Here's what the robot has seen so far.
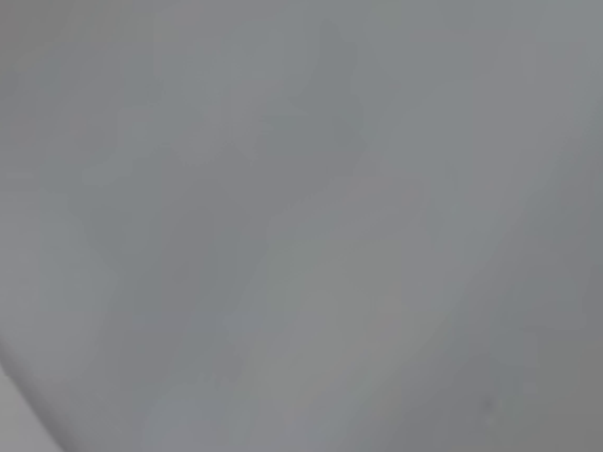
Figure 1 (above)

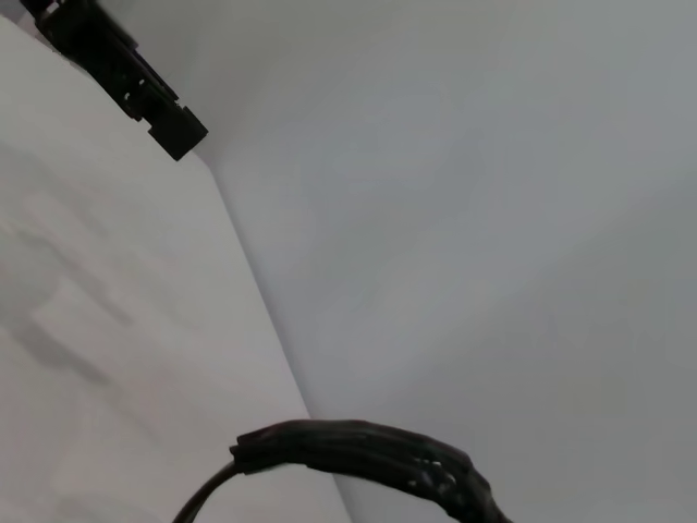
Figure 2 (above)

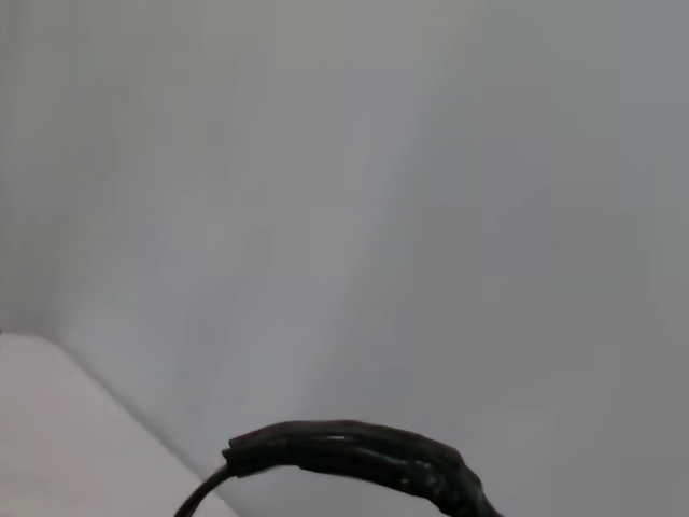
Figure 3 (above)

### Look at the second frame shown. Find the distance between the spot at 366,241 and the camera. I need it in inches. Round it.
22 in

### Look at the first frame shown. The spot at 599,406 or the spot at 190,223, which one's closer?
the spot at 599,406

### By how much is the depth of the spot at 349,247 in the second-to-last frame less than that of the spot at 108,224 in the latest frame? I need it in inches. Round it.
5 in

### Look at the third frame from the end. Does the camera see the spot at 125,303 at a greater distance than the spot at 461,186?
yes

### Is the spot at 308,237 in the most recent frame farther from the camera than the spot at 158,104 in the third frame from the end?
no

